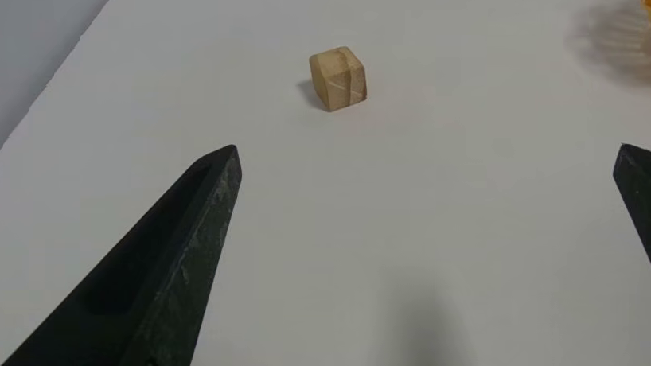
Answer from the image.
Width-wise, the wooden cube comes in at 3.1 cm.
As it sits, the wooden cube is 2.8 cm tall.
